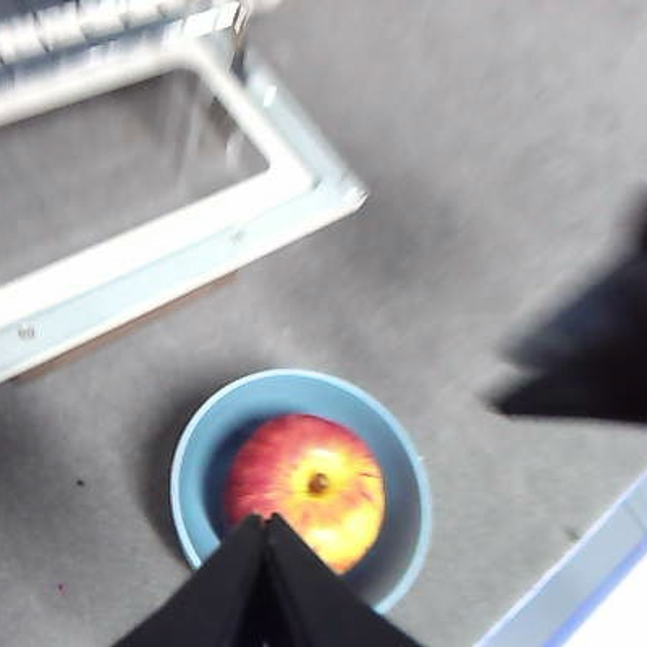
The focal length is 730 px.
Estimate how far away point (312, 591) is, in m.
0.099
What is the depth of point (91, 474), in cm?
36.0
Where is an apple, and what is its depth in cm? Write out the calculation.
Pixel: (303, 468)
Endpoints: (236, 454), (383, 518)
Size in pixels = sqrt((383 - 236)**2 + (518 - 454)**2) = 160 px
True size ~ 7.1 cm
Depth = focal length * true size / size in pixels = 730 * 7.1 / 160 = 32.4 cm
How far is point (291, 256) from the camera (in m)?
0.446
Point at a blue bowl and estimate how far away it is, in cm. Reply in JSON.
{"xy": [227, 419], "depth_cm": 35.9}
